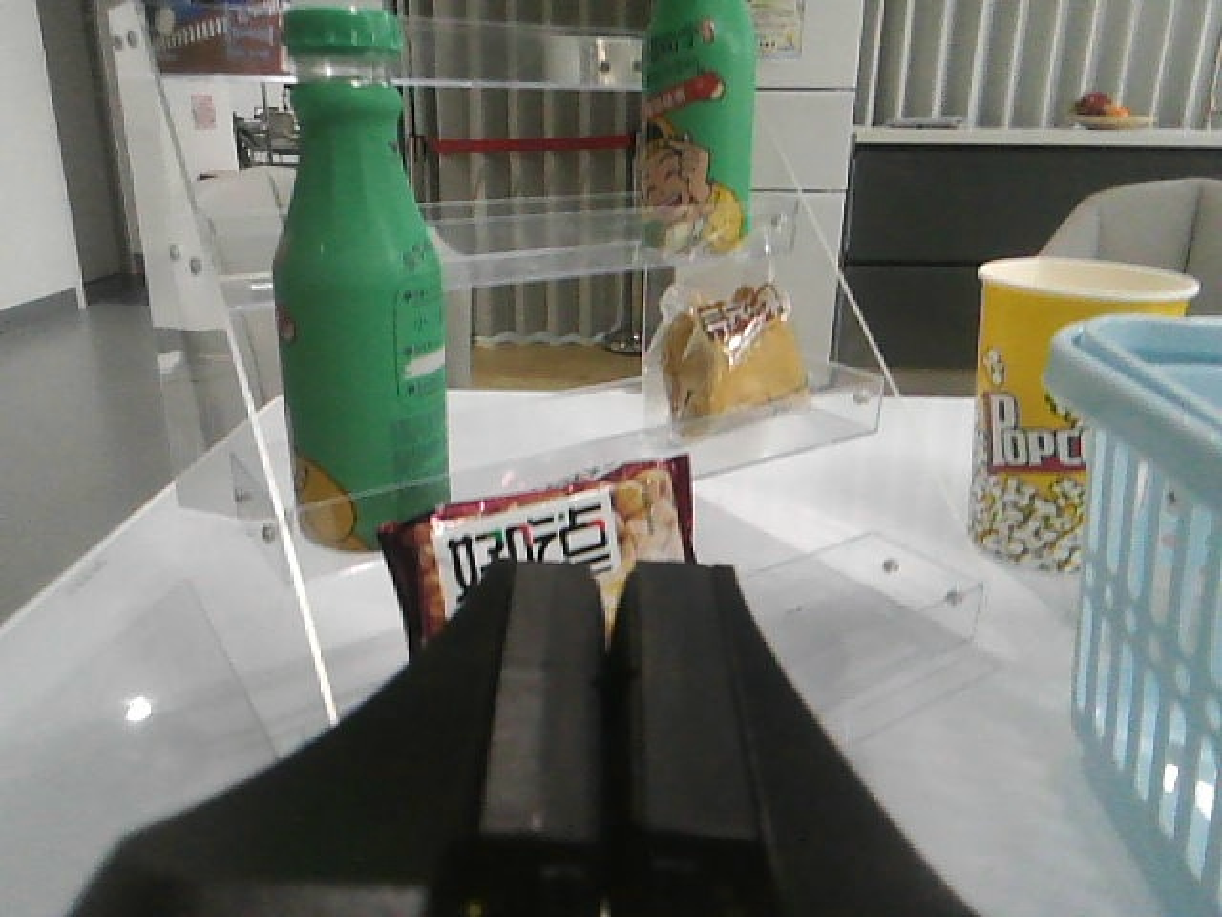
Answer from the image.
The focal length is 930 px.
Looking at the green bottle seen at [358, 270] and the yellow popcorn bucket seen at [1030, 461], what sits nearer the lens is the green bottle.
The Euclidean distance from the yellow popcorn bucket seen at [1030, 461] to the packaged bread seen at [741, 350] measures twenty-one centimetres.
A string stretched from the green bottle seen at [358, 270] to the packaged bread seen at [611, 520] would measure fourteen centimetres.
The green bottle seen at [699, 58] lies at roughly fifty-two centimetres from the camera.
